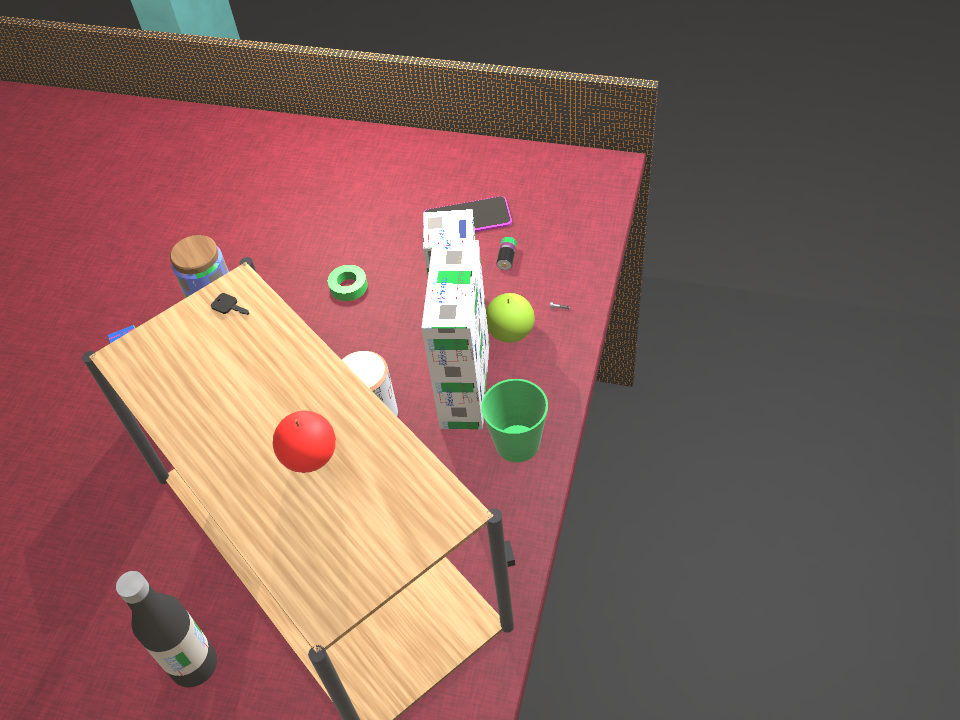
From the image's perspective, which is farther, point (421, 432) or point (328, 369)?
point (421, 432)

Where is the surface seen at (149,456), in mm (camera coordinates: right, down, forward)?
(-447, 131, 1383)

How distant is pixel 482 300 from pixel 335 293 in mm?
297

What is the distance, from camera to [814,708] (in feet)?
6.124

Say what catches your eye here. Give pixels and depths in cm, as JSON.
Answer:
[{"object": "box", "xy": [456, 333], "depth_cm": 128.5}]

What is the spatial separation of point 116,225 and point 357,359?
2.053 feet

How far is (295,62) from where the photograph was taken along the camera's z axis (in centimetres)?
181.6

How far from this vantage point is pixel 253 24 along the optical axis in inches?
129.82

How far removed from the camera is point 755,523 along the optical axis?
6.890 ft

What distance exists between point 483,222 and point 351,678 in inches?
30.76

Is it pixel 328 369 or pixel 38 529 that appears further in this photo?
pixel 38 529

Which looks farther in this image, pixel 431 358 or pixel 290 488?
pixel 431 358

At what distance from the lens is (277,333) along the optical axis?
1220 millimetres

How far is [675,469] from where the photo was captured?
86.24 inches

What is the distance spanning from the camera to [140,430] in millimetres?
1345

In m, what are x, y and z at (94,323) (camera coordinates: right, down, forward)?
(-0.615, -0.058, 1.633)

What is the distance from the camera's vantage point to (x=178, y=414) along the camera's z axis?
1157 mm

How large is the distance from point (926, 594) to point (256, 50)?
1622 millimetres
